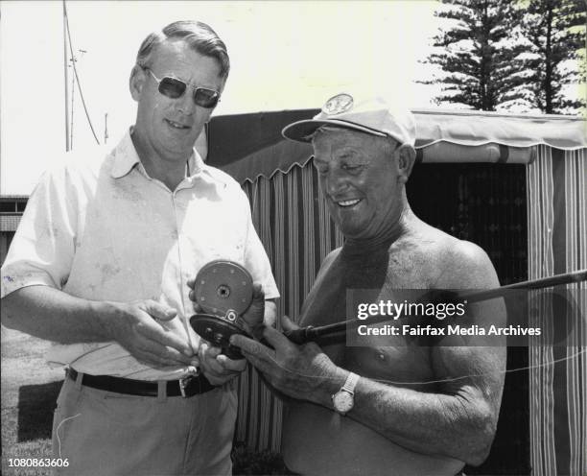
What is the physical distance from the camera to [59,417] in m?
1.61

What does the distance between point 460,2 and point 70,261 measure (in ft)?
6.38

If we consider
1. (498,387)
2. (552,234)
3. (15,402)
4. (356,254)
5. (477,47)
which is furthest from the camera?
(477,47)

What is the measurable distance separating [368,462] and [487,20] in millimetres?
2443

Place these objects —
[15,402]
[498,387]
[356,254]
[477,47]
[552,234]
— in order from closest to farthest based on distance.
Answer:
[498,387] → [356,254] → [15,402] → [552,234] → [477,47]

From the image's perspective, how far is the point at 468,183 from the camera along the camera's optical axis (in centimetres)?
338

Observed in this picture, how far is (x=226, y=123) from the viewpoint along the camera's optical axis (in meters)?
3.02

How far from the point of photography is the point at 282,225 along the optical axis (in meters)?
3.33

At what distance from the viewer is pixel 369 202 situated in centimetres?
137

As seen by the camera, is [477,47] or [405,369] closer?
[405,369]

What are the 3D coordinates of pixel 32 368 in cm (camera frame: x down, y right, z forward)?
(40, -81, 175)

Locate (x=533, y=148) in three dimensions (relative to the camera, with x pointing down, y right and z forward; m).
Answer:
(-0.47, 1.26, 2.96)

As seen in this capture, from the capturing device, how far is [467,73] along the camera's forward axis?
124 inches

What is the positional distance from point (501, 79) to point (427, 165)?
0.68 m

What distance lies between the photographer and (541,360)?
156 centimetres

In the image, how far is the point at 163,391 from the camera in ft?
5.27

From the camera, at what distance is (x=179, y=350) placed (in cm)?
138

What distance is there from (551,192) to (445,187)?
674 mm

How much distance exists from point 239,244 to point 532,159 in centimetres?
196

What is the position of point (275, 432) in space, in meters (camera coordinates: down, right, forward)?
(1.24, -0.11, 3.60)

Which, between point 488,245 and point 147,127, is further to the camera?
point 488,245

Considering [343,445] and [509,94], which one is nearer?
[343,445]

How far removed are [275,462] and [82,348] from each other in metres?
2.37
